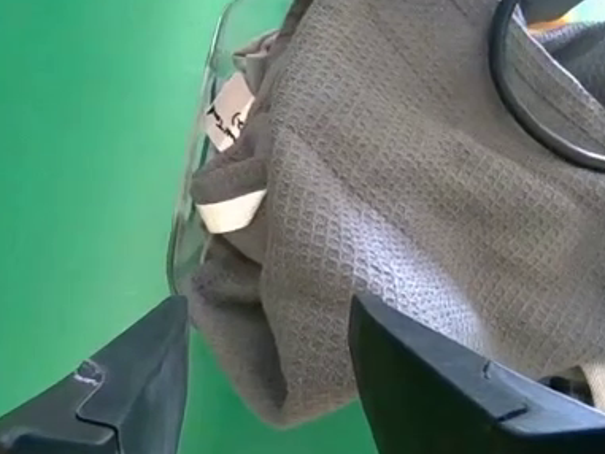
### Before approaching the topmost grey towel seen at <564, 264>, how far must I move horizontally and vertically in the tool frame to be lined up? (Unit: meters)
Move the gripper 0.116 meters to the right and 0.023 meters down.

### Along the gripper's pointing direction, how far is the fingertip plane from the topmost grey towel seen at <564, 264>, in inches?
3.4 inches more.

